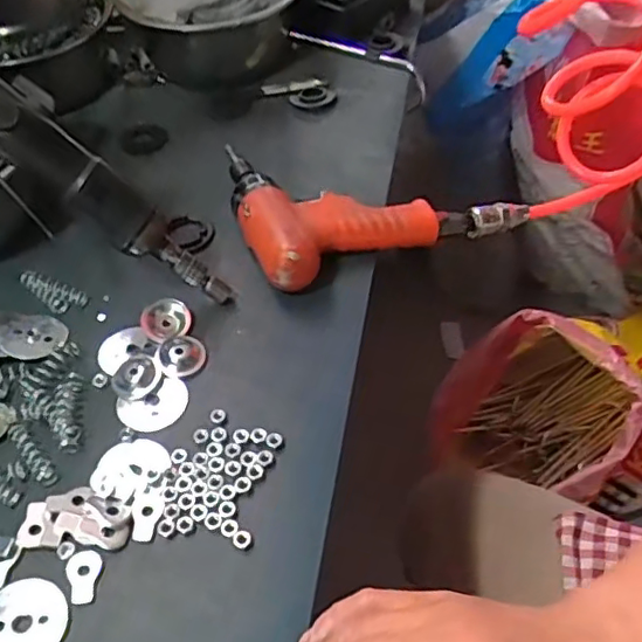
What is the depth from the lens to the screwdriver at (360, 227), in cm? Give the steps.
Edge pixels: (229, 160), (528, 219)
True size across the line of sight ≈ 24.6 cm
Size in the image = √((528 - 229)² + (219 - 160)²) = 305 px
Focal length ≈ 660 px
Distance = focal length × true size / size in the image = 660 × 24.6 / 305 = 53.2 cm
